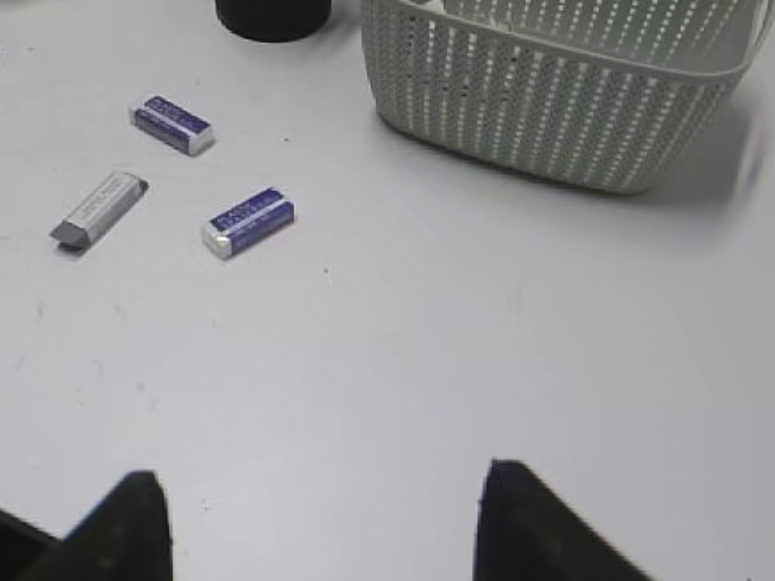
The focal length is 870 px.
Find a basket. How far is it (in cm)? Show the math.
Position in the image: (576, 72)
Endpoints: (369, 74), (742, 74)
Size in pixels = 742 - 369 = 373 px
Real size ≈ 18.8 cm
Distance = focal length · real size / size in pixels = 870 · 18.8 / 373 = 43.8 cm
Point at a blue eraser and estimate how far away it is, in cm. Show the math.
Position in the image: (157, 116)
Endpoints: (134, 104), (210, 144)
Size in pixels = √((210 - 134)² + (144 - 104)²) = 86 px
Real size ≈ 5.0 cm
Distance = focal length · real size / size in pixels = 870 · 5.0 / 86 = 50.6 cm
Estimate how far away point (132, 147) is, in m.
0.497
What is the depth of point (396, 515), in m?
0.364
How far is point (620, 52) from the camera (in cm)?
55.2
